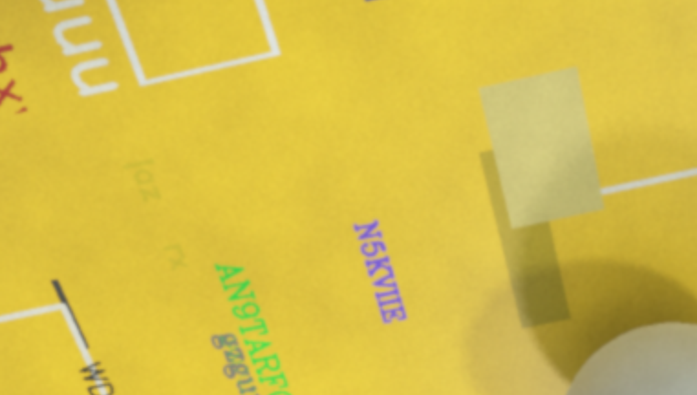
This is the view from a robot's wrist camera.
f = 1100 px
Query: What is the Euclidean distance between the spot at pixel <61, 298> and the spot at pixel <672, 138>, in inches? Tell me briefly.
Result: Roughly 5.6 in.
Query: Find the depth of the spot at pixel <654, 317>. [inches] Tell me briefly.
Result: 10.1 in, roughly.
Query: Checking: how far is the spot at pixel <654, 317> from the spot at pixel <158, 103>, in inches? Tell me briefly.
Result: ~4.9 in
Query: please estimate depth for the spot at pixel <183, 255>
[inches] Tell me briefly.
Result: Roughly 10.0 in.
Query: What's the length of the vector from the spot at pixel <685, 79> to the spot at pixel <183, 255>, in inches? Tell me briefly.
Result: I get 4.6 in.
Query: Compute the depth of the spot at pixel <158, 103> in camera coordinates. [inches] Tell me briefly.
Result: I'd say 9.3 in.
